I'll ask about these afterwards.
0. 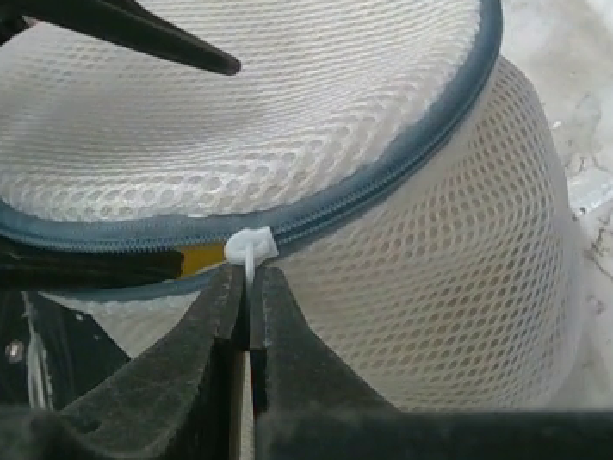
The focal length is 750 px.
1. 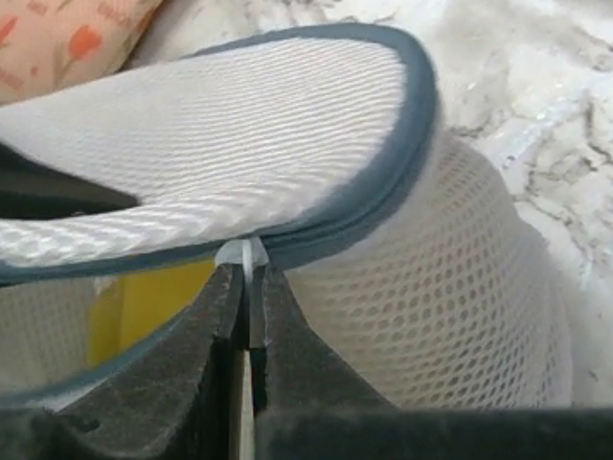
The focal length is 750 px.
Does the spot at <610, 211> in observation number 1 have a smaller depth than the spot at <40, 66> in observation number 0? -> no
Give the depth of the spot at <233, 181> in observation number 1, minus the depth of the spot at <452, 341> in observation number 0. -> -1.5 in
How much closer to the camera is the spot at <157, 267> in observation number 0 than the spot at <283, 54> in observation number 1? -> 1.6 in
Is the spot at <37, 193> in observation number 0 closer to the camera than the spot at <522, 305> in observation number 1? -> yes
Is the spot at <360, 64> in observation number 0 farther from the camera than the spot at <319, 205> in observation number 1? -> yes
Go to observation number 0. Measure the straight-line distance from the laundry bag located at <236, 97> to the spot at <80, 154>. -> 1.6 in
